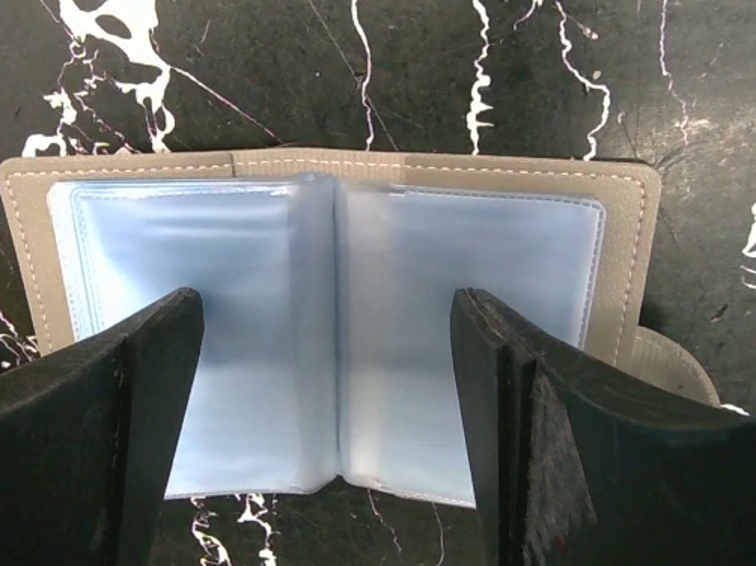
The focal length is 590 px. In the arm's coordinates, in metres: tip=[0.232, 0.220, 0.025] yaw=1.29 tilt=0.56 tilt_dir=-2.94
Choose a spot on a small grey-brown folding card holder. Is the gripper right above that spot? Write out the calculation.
Small grey-brown folding card holder: pixel (329, 258)
Going straight down, the gripper lands at: (333, 287)
Gap right in the image ≈ -0.001 m
Gap up in the image ≈ 0.008 m
Image right, in the arm's axes = (cos(yaw), sin(yaw)) = (cos(1.29), sin(1.29)) = (0.277, 0.961)
Image up, in the arm's axes = (-sin(yaw), cos(yaw)) = (-0.961, 0.277)
Move = gap right · image right + gap up · image up = -0.001 · (0.277, 0.961) + 0.008 · (-0.961, 0.277) = (-0.008, 0.001) m
New position = tip + move = (0.232, 0.220) + (-0.008, 0.001) = (0.224, 0.221) m
Length of the move = √((-0.008)² + 0.001²) = 0.008 m
Lined up (within 0.02 m)? 0.008 < 0.02, so yes
